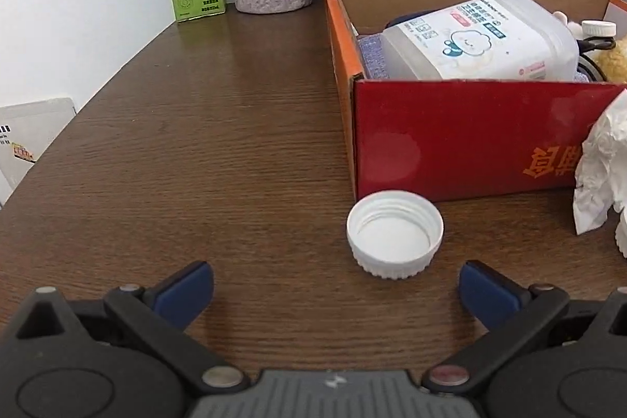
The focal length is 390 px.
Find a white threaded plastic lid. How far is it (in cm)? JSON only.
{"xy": [393, 229], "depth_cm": 16.2}
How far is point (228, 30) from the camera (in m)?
0.427
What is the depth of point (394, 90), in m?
0.148
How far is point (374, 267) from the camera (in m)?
0.157
